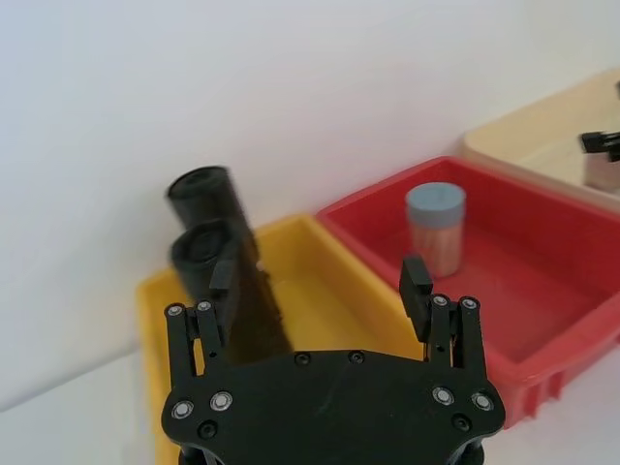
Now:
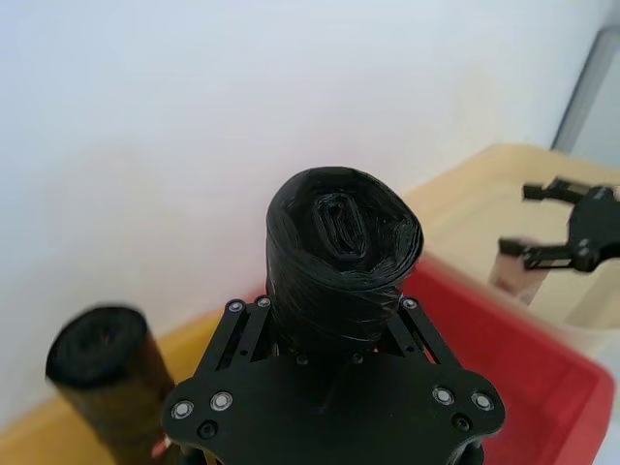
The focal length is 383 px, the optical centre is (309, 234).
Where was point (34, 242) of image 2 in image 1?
[165, 133]
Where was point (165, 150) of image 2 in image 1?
[246, 69]
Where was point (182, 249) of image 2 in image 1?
[266, 152]
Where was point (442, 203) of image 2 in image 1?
[537, 138]
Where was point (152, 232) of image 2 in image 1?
[242, 134]
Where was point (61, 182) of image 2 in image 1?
[179, 90]
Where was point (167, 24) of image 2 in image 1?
out of view
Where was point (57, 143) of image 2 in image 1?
[176, 62]
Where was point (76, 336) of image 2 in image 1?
[186, 181]
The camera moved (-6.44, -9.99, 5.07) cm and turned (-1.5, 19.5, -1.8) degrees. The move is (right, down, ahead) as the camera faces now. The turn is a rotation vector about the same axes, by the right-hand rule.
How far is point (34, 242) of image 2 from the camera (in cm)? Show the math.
Same point in image 1: (165, 133)
Lens distortion: small
Corrected for the turn = (165, 133) rotated by (1.5, -19.5, 1.8) degrees = (-11, 90)
Parallax in y = 90 − 242 = -152 px
Pixels from centre = 90 − 234 = -144 px
Depth = (focal length × move down − pixels from centre × move ahead) / parallax = (383 × (-9.99) − (-144) × 5.07) / (-152) = (-3826.17 − (-730.08)) / (-152) = -3096.09 / (-152) = 20.4 cm
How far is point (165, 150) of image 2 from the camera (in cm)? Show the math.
Same point in image 1: (246, 69)
Lens distortion: small
Corrected for the turn = (246, 69) rotated by (1.5, -19.5, 1.8) degrees = (103, 31)
Parallax in y = 31 − 150 = -119 px
Pixels from centre = 31 − 234 = -203 px
Depth = (focal length × move down − pixels from centre × move ahead) / parallax = (383 × (-9.99) − (-203) × 5.07) / (-119) = (-3826.17 − (-1029.21)) / (-119) = -2796.96 / (-119) = 23.5 cm
